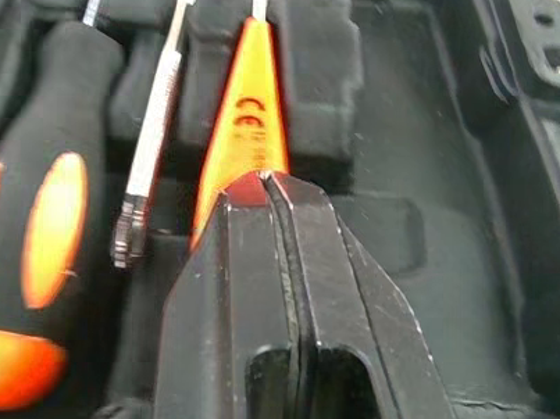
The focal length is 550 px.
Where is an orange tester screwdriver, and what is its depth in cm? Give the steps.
Pixel: (246, 142)
Opposite edges: (220, 109), (284, 126)
Span in the image = √((284 - 220)² + (126 - 109)²) = 66 px
Actual span ≈ 1.4 cm
Depth = focal length · actual span / span in the image = 550 · 1.4 / 66 = 11.7 cm
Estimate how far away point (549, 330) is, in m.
0.10
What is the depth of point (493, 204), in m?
0.12
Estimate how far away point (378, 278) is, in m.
0.08
